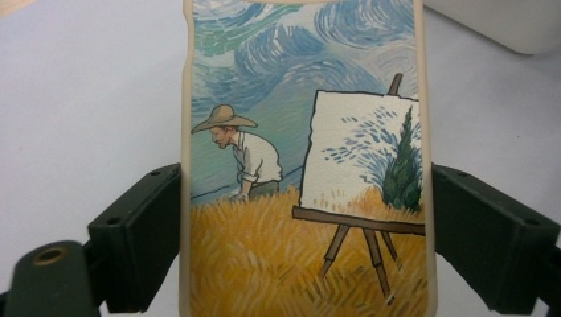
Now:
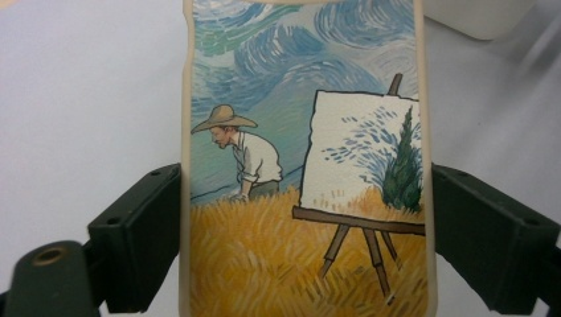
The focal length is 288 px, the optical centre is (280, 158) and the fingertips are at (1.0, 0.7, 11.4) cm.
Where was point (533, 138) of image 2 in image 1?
out of view
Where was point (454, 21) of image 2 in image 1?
[497, 34]
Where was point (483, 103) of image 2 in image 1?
[525, 117]
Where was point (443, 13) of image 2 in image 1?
[484, 24]
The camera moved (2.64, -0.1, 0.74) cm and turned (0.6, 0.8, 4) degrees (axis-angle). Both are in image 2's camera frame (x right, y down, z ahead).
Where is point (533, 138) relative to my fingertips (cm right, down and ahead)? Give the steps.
Same point in image 1: out of view, so can't triangulate
Estimated depth ≈ 18.4 cm
Right of the camera ≈ 16.4 cm
Down from the camera ≈ -1.3 cm
From the fingertips = (right, down, depth) − fingertips = (16.4, -1.3, 18.4) − (1.0, 0.7, 11.4) = (15.4, -2.0, 7.0) cm
Is that point where the fingertips would close? no
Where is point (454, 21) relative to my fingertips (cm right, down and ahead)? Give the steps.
Same point in image 1: (497, 34)
Lens distortion: small
Corrected for the turn = (497, 34) rotated by (-0.6, -0.8, -4) degrees = (481, 24)
Shift in x = 481 − 454 = 27 px
Pixels from centre = 481 − 280 = 201 px
Depth = (focal length × move right − pixels from centre × move ahead) / shift = (288 × 2.64 − 201 × 0.74) / 27 = (760.32 − 148.74) / 27 = 611.58 / 27 = 22.7 cm
Right of the camera ≈ 13.9 cm
Down from the camera ≈ -10.9 cm
From the fingertips = (right, down, depth) − fingertips = (13.9, -10.9, 22.7) − (1.0, 0.7, 11.4) = (12.9, -11.6, 11.3) cm
Is that point where the fingertips would close? no
